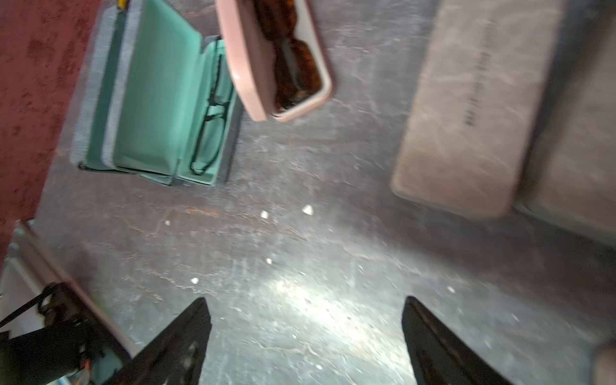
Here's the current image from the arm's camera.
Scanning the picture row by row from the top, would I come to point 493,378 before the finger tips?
no
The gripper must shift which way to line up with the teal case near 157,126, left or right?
left
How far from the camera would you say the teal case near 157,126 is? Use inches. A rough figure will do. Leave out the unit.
9
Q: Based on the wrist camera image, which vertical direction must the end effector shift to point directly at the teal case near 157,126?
up
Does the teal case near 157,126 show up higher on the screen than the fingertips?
yes
